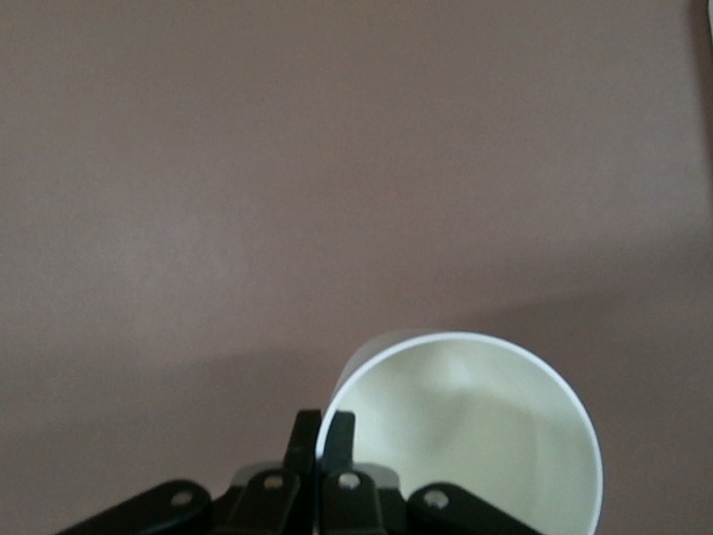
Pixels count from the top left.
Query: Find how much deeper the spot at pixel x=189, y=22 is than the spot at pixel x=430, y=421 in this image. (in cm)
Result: 12.6
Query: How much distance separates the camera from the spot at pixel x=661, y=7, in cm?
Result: 33.4
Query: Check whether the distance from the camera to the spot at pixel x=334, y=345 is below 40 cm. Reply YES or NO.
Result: YES
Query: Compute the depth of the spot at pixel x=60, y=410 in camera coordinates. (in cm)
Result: 34.5
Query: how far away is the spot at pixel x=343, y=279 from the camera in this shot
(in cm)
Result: 34.0
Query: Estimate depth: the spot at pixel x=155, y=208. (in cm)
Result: 34.3
